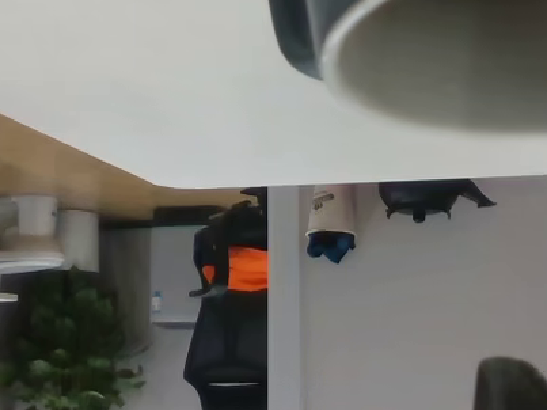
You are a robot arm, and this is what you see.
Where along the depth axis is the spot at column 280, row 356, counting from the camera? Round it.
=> Approx. 152 centimeters.
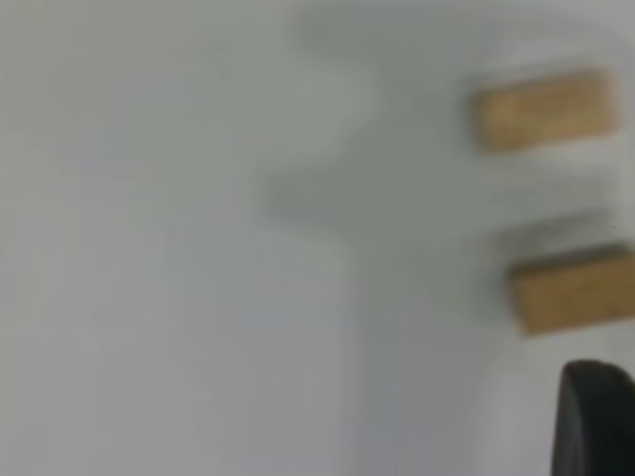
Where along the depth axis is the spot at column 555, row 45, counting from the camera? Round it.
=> Approx. 44 centimeters.
